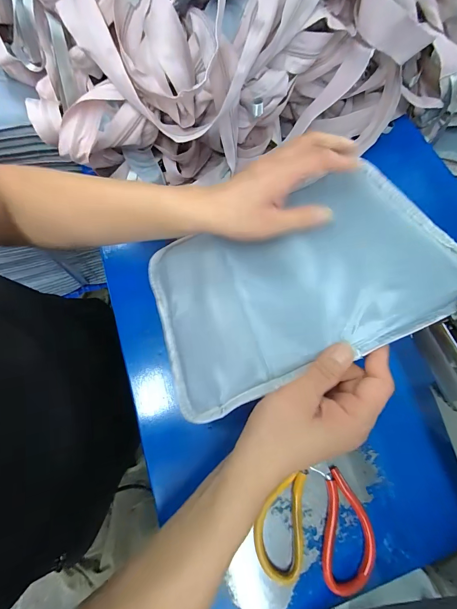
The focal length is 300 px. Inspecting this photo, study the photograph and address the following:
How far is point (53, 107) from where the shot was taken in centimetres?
38.0

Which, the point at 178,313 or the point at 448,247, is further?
the point at 178,313

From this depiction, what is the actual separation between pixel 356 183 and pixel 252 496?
0.323 metres

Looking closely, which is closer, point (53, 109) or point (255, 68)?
point (255, 68)

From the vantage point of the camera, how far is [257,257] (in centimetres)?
31.8

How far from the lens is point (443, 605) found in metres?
0.238

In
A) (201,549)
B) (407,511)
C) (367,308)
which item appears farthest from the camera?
(407,511)

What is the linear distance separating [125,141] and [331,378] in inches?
14.26

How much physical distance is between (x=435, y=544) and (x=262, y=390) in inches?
10.92

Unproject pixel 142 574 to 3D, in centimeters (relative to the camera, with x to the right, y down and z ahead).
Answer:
(-6.3, 20.0, 22.7)

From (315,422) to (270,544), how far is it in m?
0.185

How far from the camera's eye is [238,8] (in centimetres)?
31.6

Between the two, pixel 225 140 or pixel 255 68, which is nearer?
pixel 255 68

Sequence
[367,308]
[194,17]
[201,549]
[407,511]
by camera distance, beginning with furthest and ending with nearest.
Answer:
[407,511] > [194,17] > [367,308] > [201,549]

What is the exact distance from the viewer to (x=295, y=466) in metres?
0.229

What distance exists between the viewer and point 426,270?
26.6 centimetres

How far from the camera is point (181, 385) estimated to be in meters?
0.304

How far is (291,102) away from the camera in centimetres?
46.4

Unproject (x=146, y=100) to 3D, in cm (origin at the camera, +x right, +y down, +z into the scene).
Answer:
(-9.3, -23.1, 34.1)

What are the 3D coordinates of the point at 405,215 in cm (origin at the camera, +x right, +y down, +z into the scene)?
(18.3, -9.2, 30.5)

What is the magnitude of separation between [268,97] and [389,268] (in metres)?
0.259

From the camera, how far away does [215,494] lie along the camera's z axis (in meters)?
0.234

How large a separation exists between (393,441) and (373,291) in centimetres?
26.5
